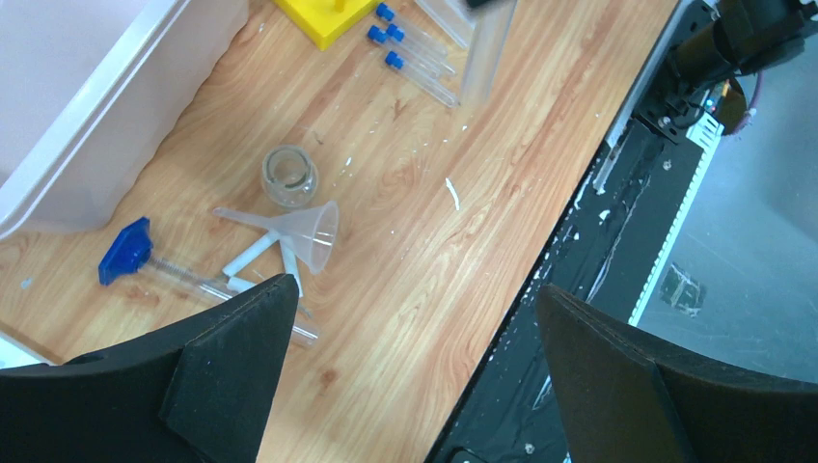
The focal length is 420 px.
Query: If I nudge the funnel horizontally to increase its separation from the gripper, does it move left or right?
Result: left
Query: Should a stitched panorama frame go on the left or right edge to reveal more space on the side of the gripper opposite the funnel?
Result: right
